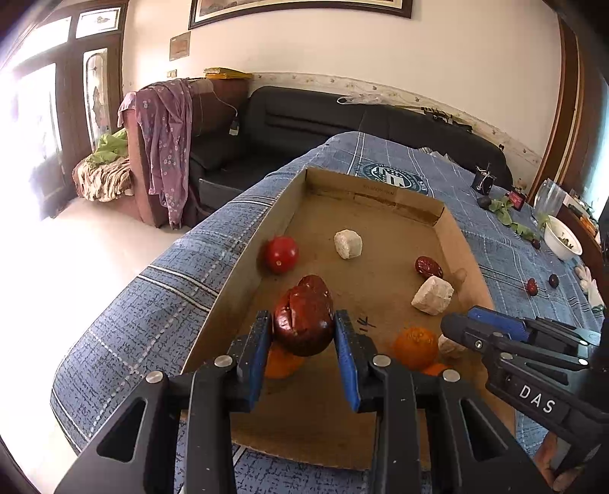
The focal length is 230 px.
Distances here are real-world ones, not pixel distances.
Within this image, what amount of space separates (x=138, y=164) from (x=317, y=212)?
1.311 meters

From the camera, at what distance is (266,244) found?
0.198 metres

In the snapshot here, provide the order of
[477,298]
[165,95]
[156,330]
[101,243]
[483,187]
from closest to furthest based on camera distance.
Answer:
1. [156,330]
2. [477,298]
3. [483,187]
4. [165,95]
5. [101,243]

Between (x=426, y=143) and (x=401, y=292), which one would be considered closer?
(x=401, y=292)

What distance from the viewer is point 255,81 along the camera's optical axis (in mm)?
1443

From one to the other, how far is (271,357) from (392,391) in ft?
0.241

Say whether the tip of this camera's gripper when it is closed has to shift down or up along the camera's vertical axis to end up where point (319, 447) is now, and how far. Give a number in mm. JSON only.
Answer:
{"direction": "down", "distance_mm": 75}

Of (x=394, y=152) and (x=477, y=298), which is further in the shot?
(x=394, y=152)

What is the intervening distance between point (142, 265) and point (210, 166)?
27.11 inches

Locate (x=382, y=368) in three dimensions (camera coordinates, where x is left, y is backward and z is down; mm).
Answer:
(-28, -73, 40)

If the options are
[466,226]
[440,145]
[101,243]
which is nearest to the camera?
[466,226]

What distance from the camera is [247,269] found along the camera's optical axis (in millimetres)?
167

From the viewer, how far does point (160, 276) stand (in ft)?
0.569

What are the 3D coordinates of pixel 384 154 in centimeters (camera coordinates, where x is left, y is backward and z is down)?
(-20.8, -53.1, -25.6)

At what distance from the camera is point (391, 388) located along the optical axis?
2.45 inches

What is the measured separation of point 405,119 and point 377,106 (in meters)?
0.189

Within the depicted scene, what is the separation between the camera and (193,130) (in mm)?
1140

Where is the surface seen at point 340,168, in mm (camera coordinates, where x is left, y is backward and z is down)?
(-70, -406, -160)

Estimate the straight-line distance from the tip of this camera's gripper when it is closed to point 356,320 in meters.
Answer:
0.059

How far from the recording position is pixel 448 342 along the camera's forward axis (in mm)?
143

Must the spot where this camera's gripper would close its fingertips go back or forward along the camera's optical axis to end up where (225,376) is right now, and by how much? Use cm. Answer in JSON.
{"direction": "back", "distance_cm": 6.0}

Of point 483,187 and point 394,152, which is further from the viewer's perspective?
point 394,152

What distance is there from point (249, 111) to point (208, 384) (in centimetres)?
171.7

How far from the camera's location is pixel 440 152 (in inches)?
43.25

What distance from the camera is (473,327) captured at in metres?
0.110

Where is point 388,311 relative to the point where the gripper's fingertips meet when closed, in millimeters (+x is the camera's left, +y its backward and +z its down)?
(-70, -49, 11)

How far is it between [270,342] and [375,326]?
0.094 meters
